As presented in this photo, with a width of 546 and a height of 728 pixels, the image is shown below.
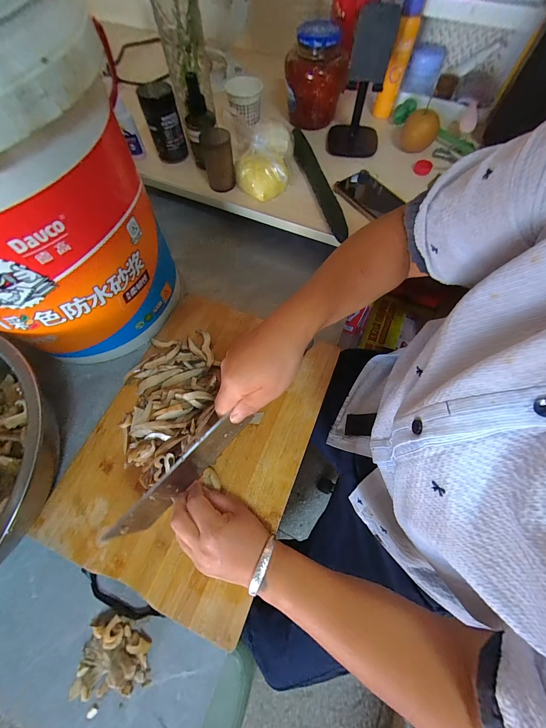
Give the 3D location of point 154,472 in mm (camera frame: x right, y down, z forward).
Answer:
(-155, 142, 348)

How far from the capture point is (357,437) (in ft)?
1.219

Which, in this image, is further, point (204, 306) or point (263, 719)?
point (263, 719)

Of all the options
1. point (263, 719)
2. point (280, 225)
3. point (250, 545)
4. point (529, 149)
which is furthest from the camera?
point (263, 719)

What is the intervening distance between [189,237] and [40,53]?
38.0cm

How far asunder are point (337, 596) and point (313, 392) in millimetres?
232

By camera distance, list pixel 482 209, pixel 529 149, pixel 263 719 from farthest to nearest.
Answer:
1. pixel 263 719
2. pixel 482 209
3. pixel 529 149

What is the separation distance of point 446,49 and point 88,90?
2.841 ft

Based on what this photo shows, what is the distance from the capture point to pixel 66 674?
29.0cm

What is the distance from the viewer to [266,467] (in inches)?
14.14

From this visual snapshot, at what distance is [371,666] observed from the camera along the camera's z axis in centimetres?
22.6

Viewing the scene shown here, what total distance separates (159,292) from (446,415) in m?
0.411

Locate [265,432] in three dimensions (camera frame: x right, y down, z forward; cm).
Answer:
(-1.0, 9.6, 37.5)

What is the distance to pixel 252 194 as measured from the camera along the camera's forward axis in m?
0.500

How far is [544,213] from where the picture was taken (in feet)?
0.556

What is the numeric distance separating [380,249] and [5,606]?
59.6 cm

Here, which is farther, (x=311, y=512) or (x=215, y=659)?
(x=311, y=512)

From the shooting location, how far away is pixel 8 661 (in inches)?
11.64

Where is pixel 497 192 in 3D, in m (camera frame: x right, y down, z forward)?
(0.166, -0.127, 0.196)

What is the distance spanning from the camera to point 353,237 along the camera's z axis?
29.9 cm

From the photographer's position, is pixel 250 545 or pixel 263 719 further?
pixel 263 719

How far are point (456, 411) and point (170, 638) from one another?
15.43 inches

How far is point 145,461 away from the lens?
0.358 m
